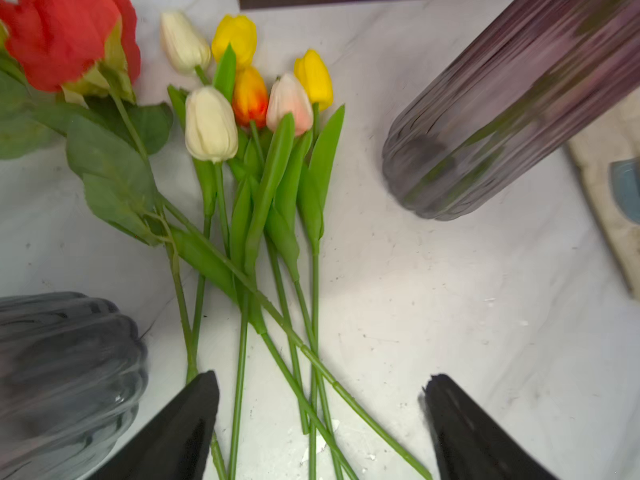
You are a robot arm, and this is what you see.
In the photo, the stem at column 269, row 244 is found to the left of the gripper.
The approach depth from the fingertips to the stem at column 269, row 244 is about 13.2 cm.
